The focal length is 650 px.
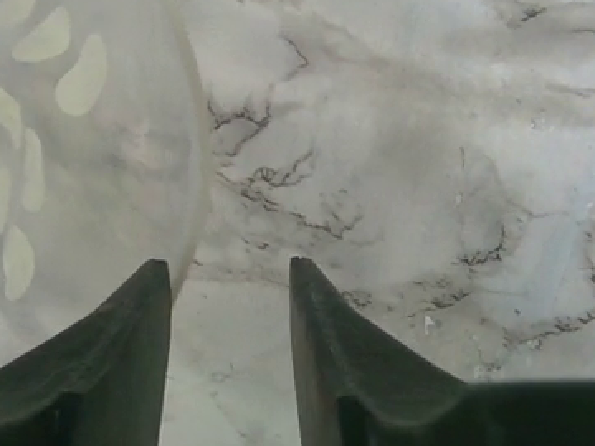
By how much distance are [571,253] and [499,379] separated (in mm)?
49

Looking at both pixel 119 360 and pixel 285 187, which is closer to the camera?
pixel 119 360

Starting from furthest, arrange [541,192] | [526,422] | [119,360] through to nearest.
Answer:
[541,192]
[119,360]
[526,422]

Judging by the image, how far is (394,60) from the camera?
0.789 feet

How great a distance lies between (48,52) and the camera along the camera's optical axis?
12.18 inches

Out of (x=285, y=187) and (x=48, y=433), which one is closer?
(x=48, y=433)

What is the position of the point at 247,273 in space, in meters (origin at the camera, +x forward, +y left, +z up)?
(0.270, 0.021, -0.021)

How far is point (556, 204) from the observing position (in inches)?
8.68

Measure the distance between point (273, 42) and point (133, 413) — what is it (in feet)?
0.614

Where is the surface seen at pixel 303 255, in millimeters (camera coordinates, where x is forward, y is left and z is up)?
(259, -2, -13)

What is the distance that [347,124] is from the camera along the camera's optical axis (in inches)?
9.80

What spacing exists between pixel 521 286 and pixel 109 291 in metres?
0.180

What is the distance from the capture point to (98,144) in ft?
0.982

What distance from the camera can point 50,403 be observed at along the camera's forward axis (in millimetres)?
71

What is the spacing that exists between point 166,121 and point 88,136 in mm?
45

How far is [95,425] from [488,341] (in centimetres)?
17.6

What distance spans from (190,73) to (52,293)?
5.16 inches

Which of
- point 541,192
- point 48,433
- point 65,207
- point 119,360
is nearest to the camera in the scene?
point 48,433

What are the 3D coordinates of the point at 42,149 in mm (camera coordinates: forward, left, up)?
(315, 128, 37)

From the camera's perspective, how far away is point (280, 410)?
0.266m

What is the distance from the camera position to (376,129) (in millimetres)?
244

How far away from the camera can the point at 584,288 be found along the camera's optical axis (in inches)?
8.59
